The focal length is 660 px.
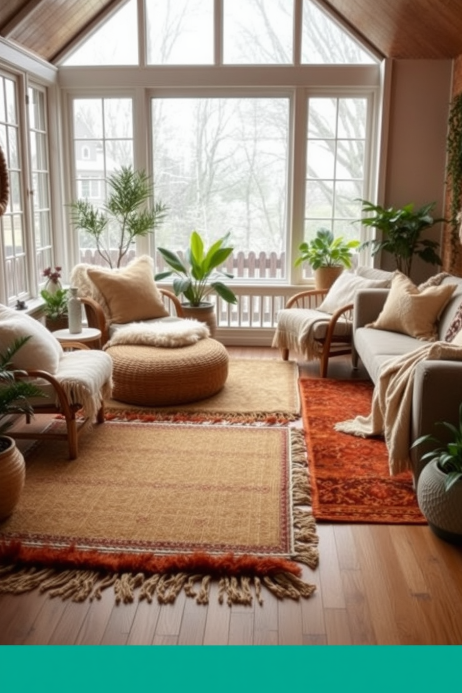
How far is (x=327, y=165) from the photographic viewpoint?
19.4 ft

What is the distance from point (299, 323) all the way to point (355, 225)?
1430 millimetres

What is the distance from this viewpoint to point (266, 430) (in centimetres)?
387

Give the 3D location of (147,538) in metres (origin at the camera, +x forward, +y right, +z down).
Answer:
(2.63, -0.34, 0.77)

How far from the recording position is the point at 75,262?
6.20 m

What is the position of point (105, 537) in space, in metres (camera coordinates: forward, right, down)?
(2.63, -0.50, 0.77)

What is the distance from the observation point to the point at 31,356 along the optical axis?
3.32 metres

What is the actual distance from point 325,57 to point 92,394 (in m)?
3.88

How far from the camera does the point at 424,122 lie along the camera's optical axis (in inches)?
218

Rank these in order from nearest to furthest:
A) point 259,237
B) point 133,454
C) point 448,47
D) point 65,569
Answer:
point 65,569
point 133,454
point 448,47
point 259,237

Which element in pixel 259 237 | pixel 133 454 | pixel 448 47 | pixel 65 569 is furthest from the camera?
pixel 259 237

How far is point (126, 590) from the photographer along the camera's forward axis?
2.30 metres

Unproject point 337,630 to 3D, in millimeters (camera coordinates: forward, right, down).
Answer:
(2106, 343, 911)

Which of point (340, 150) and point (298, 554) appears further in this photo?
point (340, 150)

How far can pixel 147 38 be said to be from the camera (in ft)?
18.8

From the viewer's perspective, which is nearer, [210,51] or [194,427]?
[194,427]

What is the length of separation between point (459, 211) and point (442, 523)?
128 inches

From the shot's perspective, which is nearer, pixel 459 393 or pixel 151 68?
pixel 459 393

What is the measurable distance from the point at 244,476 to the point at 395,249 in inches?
116

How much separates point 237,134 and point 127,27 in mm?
1308

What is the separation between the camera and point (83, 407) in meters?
3.41

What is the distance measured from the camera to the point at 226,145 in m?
5.99

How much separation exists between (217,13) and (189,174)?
4.48 ft
